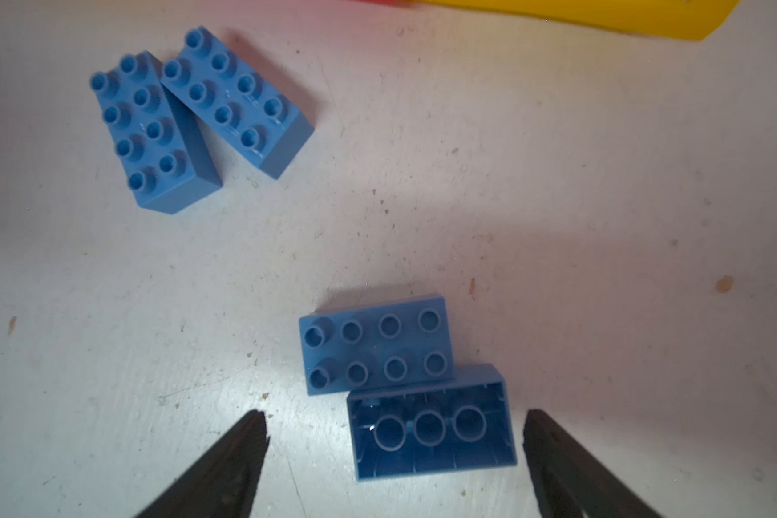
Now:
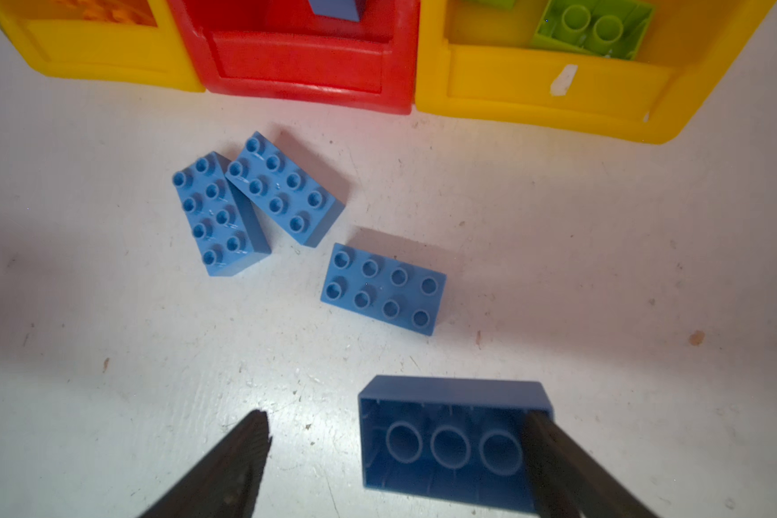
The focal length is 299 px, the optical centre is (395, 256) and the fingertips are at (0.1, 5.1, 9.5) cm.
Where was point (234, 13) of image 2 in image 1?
out of view
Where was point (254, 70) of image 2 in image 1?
out of view
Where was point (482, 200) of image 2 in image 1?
[479, 123]
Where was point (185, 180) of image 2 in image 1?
[108, 85]
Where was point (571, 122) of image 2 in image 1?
[595, 11]
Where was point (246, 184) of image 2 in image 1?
[185, 90]
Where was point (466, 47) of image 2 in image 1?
out of view
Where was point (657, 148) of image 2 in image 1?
[692, 46]
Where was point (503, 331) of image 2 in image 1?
[502, 279]
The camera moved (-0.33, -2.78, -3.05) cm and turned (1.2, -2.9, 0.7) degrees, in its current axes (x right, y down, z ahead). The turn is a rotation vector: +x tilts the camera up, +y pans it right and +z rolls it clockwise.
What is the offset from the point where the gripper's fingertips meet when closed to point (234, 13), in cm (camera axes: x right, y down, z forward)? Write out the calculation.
Match in image 1: out of view, so can't triangulate
Estimated depth ~ 17.1 cm
Right of the camera ~ -9.2 cm
Down from the camera ~ -13.0 cm
Offset = (right, down, depth) - fingertips = (-9.2, -13.0, 17.1) - (0.1, 5.1, 9.5) = (-9.3, -18.1, 7.6) cm
Would closing now pinch that exact spot? no
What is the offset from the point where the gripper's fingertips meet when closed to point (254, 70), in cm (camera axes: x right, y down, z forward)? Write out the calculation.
Match in image 1: out of view, so can't triangulate
Estimated depth ~ 16.4 cm
Right of the camera ~ -7.7 cm
Down from the camera ~ -9.5 cm
Offset = (right, down, depth) - fingertips = (-7.7, -9.5, 16.4) - (0.1, 5.1, 9.5) = (-7.8, -14.6, 6.9) cm
Would closing now pinch that exact spot? no
